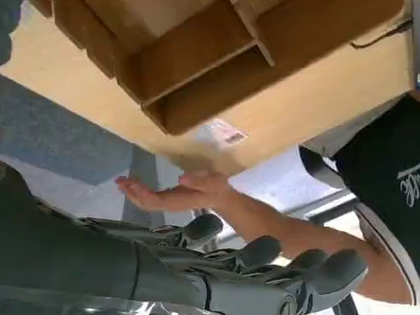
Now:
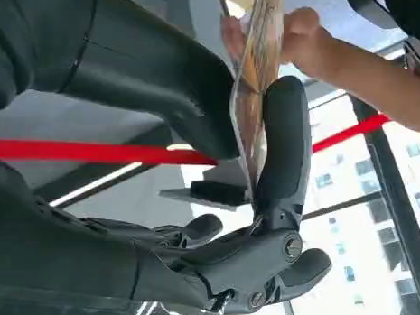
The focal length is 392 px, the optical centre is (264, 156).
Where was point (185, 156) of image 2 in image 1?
hidden
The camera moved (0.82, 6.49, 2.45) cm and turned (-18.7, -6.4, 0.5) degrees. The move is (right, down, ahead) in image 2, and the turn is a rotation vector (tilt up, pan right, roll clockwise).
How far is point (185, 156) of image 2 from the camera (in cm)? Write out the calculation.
Match in image 1: hidden, so can't triangulate
Depth by eye ≈ 121.0 cm
